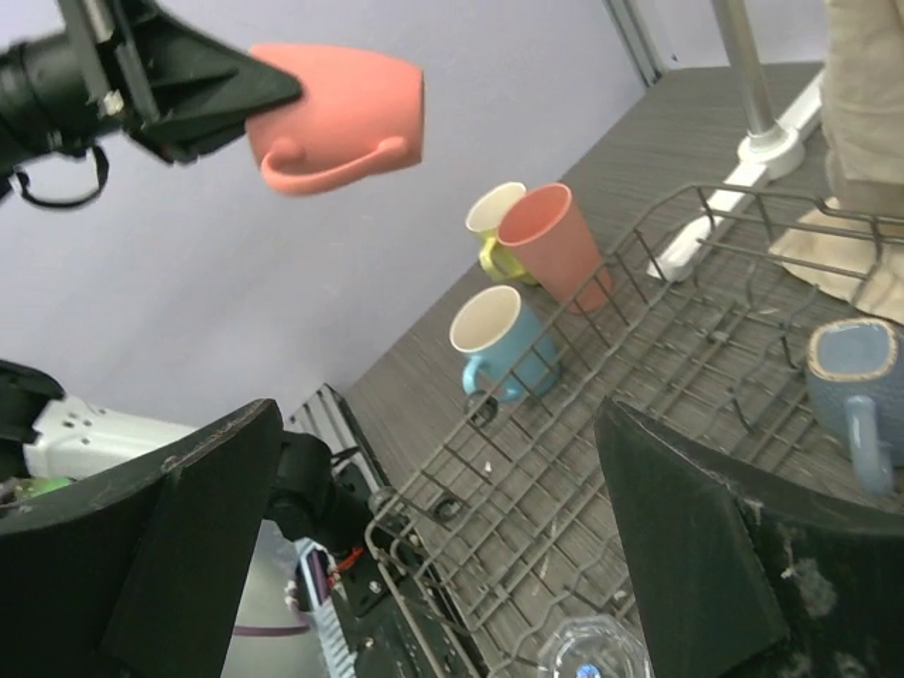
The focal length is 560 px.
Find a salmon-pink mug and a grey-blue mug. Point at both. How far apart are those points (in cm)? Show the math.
Salmon-pink mug: at (353, 127), depth: about 32.1 cm
Grey-blue mug: at (855, 370), depth: about 30.8 cm
Difference across the image: about 31.6 cm
Depth difference = 32.1 - 30.8 = 1.3 cm
Distance = sqrt(difference across the image^2 + depth difference^2) = sqrt(31.6^2 + 1.3^2) = 31.6 cm
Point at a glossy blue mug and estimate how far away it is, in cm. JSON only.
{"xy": [510, 324], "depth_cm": 51.4}
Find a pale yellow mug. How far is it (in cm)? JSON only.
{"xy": [500, 264], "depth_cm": 64.1}
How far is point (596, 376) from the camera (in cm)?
55.0
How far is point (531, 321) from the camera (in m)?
0.534
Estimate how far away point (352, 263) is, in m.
0.826
